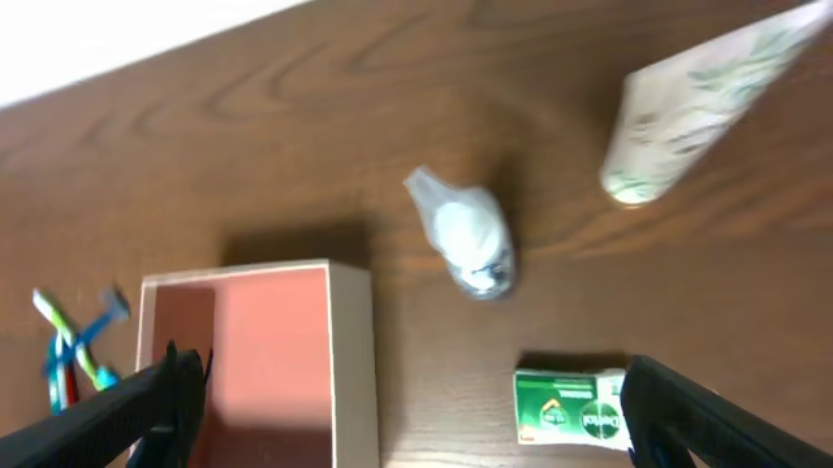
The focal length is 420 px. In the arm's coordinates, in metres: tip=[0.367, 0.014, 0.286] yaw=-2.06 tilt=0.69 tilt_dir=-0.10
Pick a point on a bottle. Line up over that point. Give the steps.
Bottle: at (461, 215)
Spot straight below the gripper: (513, 337)
Error right in the image ≈ -0.013 m
Error up in the image ≈ 0.072 m
Image right, in the arm's axes = (cos(yaw), sin(yaw)) = (cos(-2.06), sin(-2.06)) = (-0.470, -0.883)
Image up, in the arm's axes = (-sin(yaw), cos(yaw)) = (0.883, -0.470)
Move = error right * image right + error up * image up = -0.013 * (-0.470, -0.883) + 0.072 * (0.883, -0.470) = (0.070, -0.022) m
Goal = tip + move = (0.367, 0.014) + (0.070, -0.022) = (0.437, -0.008) m
Length of the move = sqrt(0.070^2 + (-0.022)^2) = 0.073 m
Lined up already (within 0.02 m)? 0.073 >= 0.02, so no
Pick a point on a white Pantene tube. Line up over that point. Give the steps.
White Pantene tube: at (693, 92)
Spot straight below the gripper: (513, 337)
Error right in the image ≈ 0.099 m
Error up in the image ≈ 0.117 m
Image right, in the arm's axes = (cos(yaw), sin(yaw)) = (cos(-2.06), sin(-2.06)) = (-0.470, -0.883)
Image up, in the arm's axes = (-sin(yaw), cos(yaw)) = (0.883, -0.470)
Move = error right * image right + error up * image up = 0.099 * (-0.470, -0.883) + 0.117 * (0.883, -0.470) = (0.057, -0.142) m
Goal = tip + move = (0.367, 0.014) + (0.057, -0.142) = (0.424, -0.128) m
Length of the move = sqrt(0.057^2 + (-0.142)^2) = 0.153 m
Lined up already (within 0.02 m)? 0.153 >= 0.02, so no
